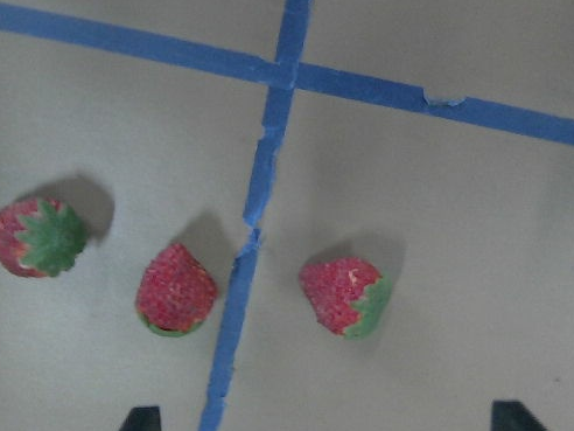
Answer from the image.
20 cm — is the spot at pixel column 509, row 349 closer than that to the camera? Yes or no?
No.
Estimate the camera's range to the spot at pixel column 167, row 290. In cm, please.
From the viewpoint of this photo, the spot at pixel column 167, row 290 is 20.2 cm away.
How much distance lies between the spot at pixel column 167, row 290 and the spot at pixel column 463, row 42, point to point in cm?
Going straight from the spot at pixel column 167, row 290 to the spot at pixel column 463, row 42 covers 14.4 cm.
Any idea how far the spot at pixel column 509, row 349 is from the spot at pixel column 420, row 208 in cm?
The distance separating the spot at pixel column 509, row 349 and the spot at pixel column 420, row 208 is roughly 7.9 cm.
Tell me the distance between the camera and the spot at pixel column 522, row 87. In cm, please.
The spot at pixel column 522, row 87 lies at roughly 20.9 cm from the camera.
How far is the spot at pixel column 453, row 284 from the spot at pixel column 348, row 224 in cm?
The straight-line distance between the spot at pixel column 453, row 284 and the spot at pixel column 348, row 224 is 5.3 cm.
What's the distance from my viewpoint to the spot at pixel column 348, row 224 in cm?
The estimated depth of the spot at pixel column 348, row 224 from the camera is 22.4 cm.
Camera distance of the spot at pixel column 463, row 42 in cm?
Relative to the camera, the spot at pixel column 463, row 42 sits at a depth of 20.4 cm.
